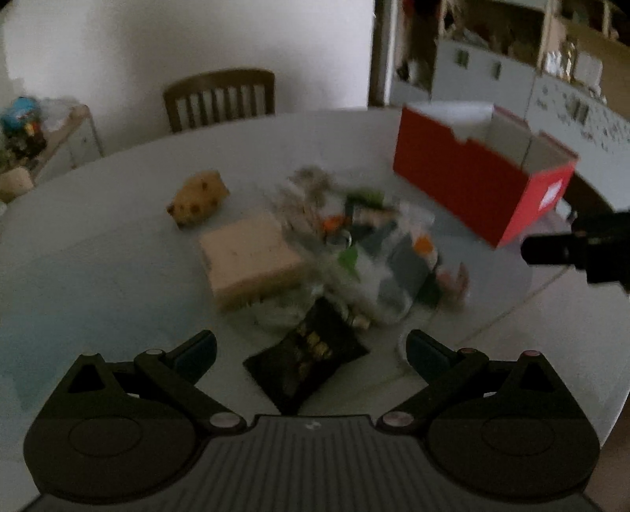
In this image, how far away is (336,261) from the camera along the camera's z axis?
0.244 meters

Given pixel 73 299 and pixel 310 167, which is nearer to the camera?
pixel 73 299

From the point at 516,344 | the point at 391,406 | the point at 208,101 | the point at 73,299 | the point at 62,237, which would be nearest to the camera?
the point at 391,406

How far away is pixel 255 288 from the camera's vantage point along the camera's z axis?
0.789 feet

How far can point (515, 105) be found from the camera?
4.795ft

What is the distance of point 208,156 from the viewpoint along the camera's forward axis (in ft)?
1.470

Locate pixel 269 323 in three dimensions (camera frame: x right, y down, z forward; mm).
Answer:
(-35, 51, 238)

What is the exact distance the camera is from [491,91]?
1606 millimetres

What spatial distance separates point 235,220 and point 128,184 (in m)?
0.231

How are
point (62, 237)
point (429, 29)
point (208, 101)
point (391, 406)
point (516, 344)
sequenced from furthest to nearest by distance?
point (429, 29), point (208, 101), point (62, 237), point (516, 344), point (391, 406)

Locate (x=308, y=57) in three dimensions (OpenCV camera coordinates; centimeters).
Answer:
(-1.8, -90.5, 107.6)

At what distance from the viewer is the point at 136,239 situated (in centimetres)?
30.7

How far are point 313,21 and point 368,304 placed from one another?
4.223 feet

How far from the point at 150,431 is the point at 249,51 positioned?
1.323m

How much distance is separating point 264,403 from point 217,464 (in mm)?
160

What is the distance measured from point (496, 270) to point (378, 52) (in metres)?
3.203

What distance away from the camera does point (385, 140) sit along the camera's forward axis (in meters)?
0.504

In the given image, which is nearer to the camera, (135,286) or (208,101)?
(135,286)

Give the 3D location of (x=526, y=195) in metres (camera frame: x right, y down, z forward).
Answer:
(0.240, -0.074, 0.260)

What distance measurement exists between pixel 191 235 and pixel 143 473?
302mm

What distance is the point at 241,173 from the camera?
405 millimetres

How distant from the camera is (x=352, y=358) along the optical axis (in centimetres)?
20.1

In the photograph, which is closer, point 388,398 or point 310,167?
point 388,398
